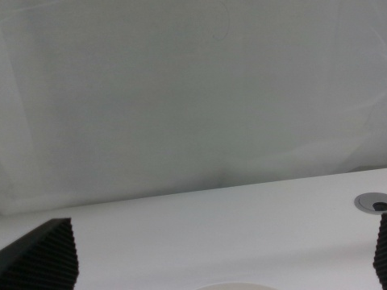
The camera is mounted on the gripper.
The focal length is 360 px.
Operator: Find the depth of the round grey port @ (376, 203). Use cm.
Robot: 50.8
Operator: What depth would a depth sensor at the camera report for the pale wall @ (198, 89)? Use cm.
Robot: 56.2
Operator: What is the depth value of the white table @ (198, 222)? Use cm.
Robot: 52.5
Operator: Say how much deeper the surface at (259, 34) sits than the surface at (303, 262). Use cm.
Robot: 12.6
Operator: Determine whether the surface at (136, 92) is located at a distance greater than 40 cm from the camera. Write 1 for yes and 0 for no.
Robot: 1
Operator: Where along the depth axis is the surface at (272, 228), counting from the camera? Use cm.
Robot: 48.5
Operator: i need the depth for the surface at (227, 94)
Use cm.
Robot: 56.8
